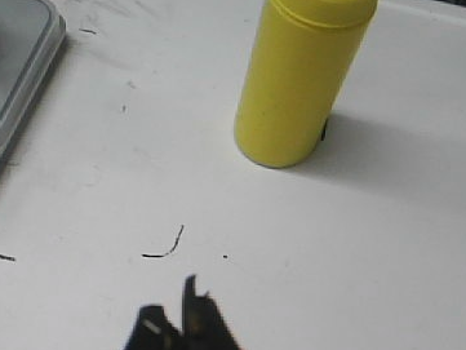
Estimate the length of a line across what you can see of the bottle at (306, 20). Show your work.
True size ≈ 5.9 cm
Opposite edges: (263, 9), (363, 36)
Apparent size = √((363 − 263)² + (36 − 9)²) = 104 px
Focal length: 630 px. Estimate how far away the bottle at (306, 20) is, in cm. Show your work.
Distance = focal length × true size / apparent size = 630 × 5.9 / 104 = 35.7 cm
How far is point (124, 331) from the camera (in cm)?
40.1
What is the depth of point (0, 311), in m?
0.402
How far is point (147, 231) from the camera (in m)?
0.439
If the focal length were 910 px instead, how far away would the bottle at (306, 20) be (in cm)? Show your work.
Distance = focal length × true size / apparent size = 910 × 5.9 / 104 = 51.6 cm
